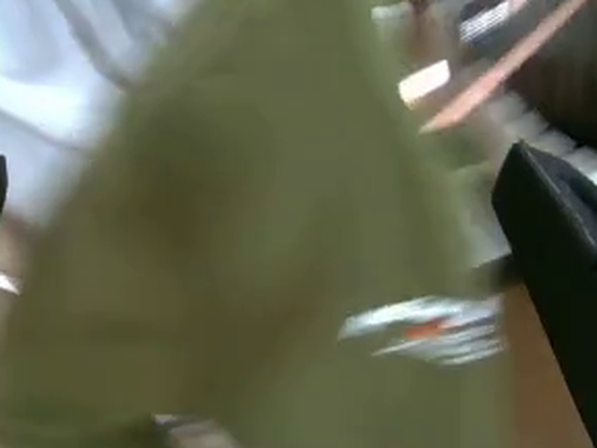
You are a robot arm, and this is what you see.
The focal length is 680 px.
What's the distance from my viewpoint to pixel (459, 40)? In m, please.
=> I'd estimate 0.921 m.
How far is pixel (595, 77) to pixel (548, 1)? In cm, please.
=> approx 17.7 cm
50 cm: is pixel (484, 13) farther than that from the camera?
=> yes
